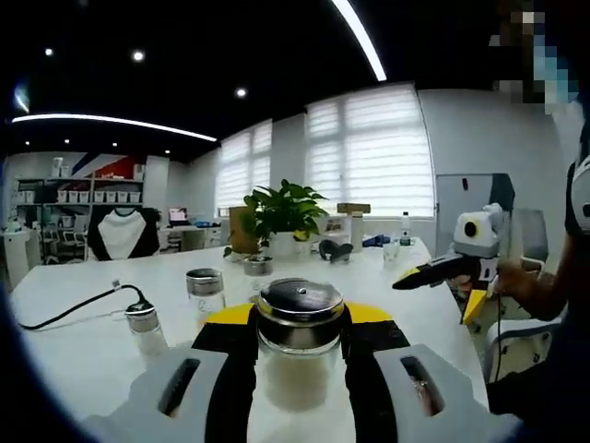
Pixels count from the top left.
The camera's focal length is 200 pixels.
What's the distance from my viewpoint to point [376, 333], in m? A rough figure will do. Somewhere near 0.07 m.
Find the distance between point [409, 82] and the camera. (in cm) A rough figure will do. Around 181 cm.
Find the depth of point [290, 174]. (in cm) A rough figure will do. It's roughly 283 cm from the lens.
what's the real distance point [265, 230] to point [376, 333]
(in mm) Around 785 mm, point to point.
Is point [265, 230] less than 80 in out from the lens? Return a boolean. true
